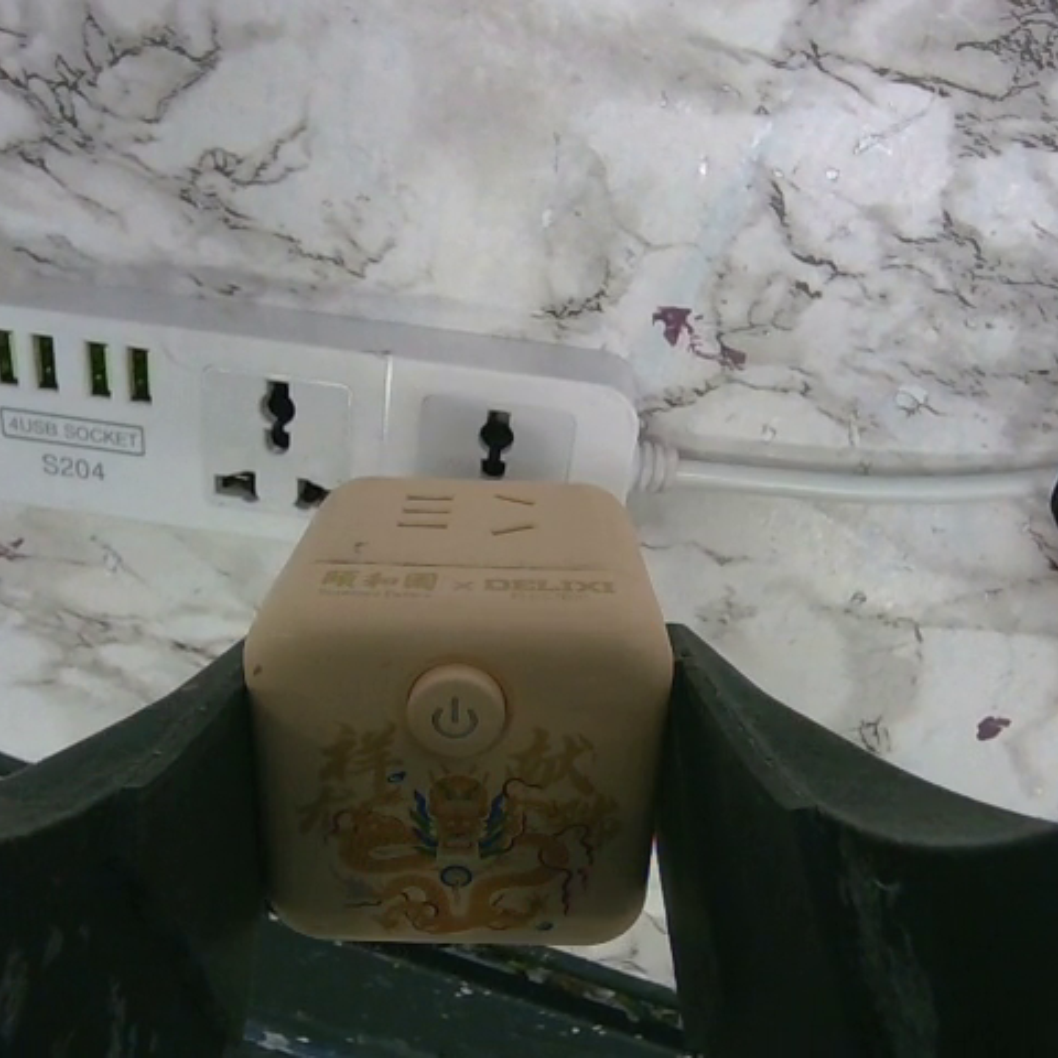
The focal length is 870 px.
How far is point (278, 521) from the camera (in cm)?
20.5
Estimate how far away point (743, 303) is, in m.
0.206
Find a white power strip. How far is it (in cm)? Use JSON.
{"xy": [197, 413], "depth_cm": 19.5}
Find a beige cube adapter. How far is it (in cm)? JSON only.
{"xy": [457, 651], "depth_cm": 10.8}
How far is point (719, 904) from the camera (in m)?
0.091
